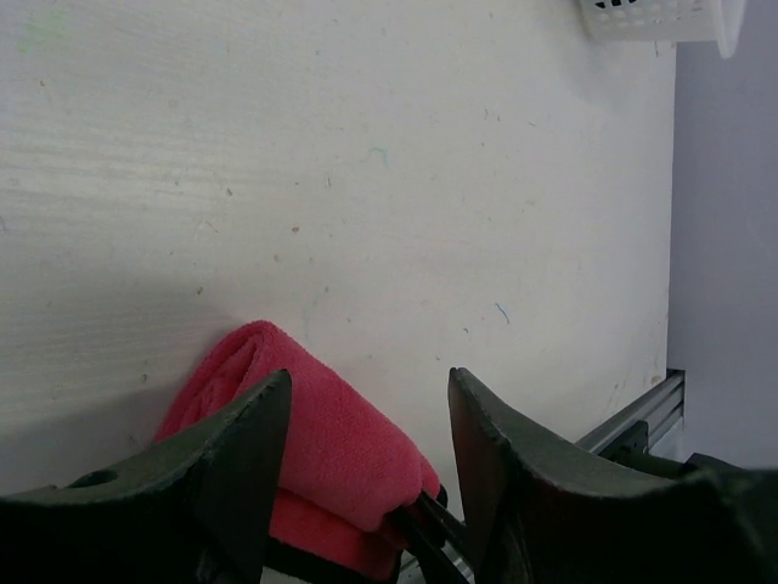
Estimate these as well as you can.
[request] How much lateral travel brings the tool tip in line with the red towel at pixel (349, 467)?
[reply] left by 0.4 in
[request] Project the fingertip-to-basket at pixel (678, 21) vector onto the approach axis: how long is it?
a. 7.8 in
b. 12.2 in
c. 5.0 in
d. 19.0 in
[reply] b
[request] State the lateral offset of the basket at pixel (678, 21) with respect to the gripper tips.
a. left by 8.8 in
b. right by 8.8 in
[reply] b
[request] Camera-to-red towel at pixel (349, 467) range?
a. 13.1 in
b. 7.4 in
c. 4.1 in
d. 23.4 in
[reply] b
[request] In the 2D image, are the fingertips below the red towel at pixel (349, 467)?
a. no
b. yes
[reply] a
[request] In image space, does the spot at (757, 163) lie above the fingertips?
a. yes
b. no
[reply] a
